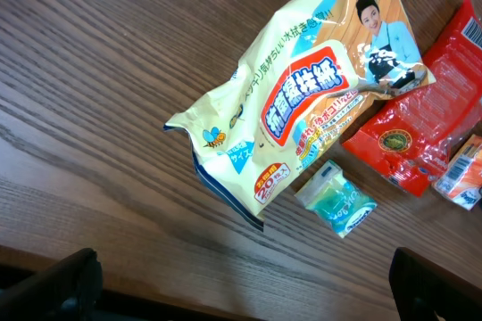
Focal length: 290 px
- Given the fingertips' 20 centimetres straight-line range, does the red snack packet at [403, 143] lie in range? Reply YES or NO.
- NO
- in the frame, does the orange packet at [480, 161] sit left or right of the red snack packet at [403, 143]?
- right
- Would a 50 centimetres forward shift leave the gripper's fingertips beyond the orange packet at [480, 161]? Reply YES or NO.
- YES
